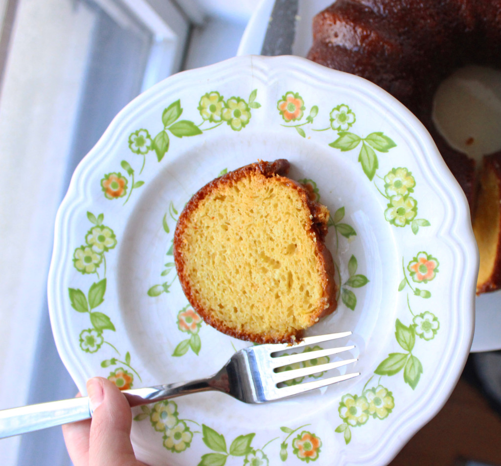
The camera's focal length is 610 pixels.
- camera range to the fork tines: 285 mm
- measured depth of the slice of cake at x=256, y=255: 296 mm
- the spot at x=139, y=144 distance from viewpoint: 303 mm
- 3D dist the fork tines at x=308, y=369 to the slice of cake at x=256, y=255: 59 mm
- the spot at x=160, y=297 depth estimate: 315 mm
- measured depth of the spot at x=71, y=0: 319 mm
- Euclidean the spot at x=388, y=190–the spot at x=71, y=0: 191 mm
